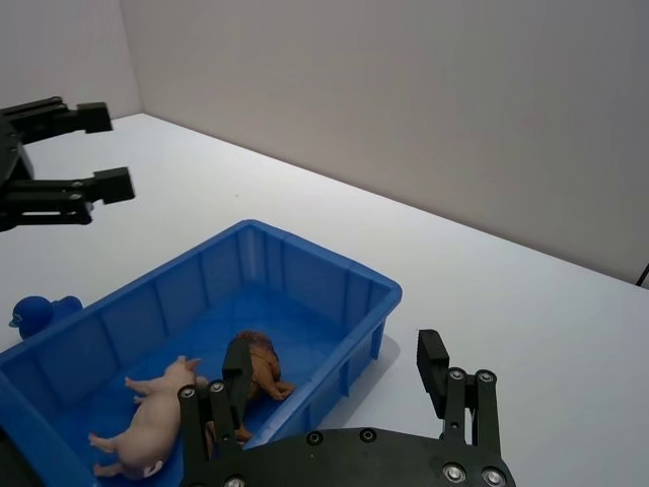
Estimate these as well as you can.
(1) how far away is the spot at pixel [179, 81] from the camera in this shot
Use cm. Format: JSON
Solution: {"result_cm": 77.7}
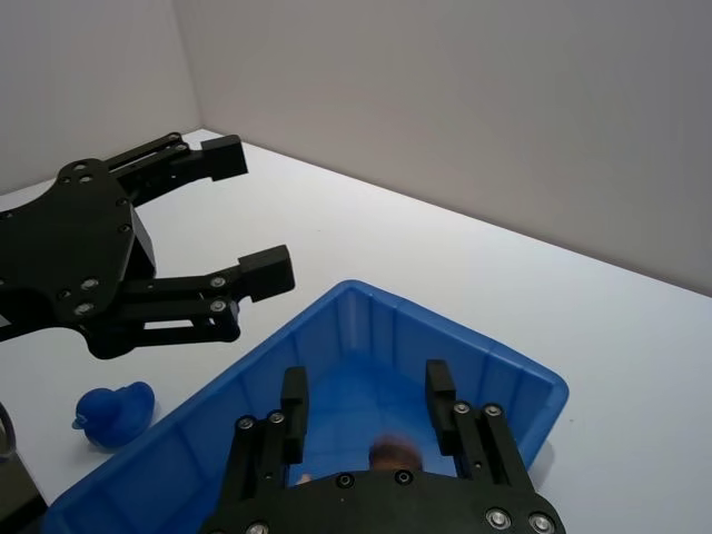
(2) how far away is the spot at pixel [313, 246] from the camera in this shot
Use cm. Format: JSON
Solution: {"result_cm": 52.2}
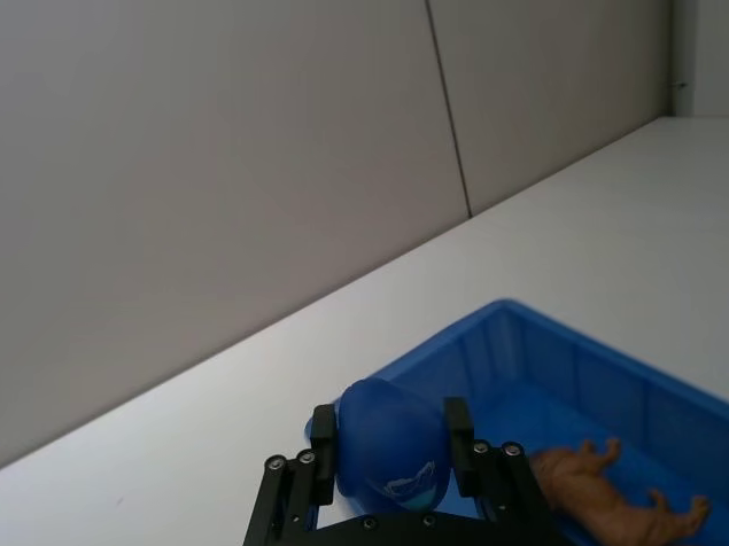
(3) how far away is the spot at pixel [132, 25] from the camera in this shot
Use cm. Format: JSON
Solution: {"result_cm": 39.6}
